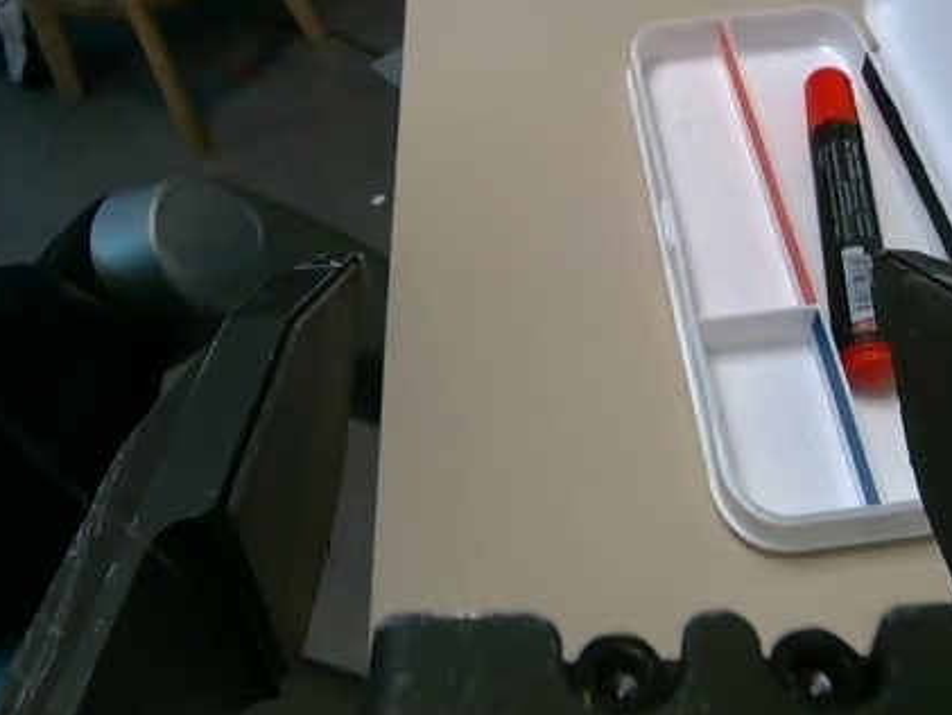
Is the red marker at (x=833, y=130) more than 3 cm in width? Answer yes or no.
no
